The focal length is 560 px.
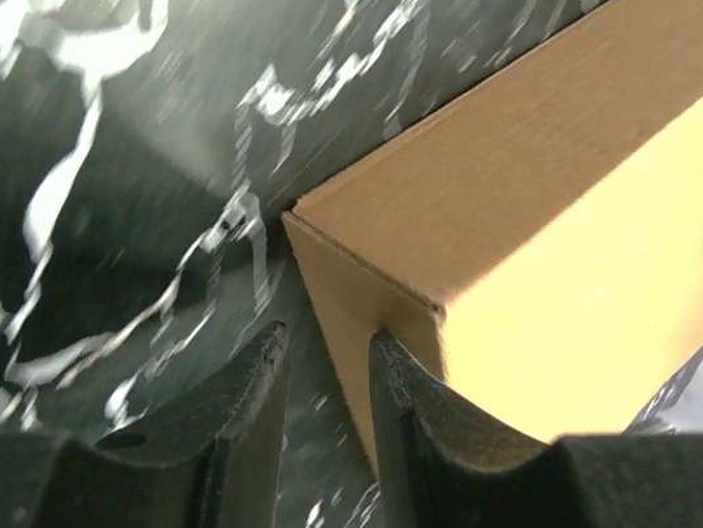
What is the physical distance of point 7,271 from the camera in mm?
117

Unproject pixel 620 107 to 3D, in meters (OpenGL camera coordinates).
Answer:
(0.077, 0.045, -0.162)

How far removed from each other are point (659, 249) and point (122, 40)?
0.173 metres

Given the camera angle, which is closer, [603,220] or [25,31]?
[25,31]

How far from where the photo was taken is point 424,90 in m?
0.173

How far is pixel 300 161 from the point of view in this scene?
0.155 meters

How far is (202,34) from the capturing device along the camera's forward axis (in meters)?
0.122

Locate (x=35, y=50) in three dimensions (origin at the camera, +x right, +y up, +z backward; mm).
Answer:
(-59, 40, -103)

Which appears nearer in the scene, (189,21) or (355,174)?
(189,21)

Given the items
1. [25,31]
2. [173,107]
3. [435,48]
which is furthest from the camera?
[435,48]

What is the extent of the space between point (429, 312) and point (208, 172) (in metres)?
0.064

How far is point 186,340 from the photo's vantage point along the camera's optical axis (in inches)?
6.17

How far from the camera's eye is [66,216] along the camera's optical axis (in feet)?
0.394

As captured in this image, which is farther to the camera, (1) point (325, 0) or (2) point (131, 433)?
(1) point (325, 0)

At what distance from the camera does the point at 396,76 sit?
164 millimetres

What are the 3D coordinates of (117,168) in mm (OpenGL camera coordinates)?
(-52, 21, -123)

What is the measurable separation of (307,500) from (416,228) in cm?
14.9

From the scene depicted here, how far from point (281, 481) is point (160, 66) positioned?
16.2 centimetres

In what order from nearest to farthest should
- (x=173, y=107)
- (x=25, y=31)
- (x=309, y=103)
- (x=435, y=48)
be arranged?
(x=25, y=31) < (x=173, y=107) < (x=309, y=103) < (x=435, y=48)

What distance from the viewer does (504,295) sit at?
135 mm

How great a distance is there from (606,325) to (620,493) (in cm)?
17.4

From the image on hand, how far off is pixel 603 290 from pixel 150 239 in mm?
133

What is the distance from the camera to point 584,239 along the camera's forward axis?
150 millimetres
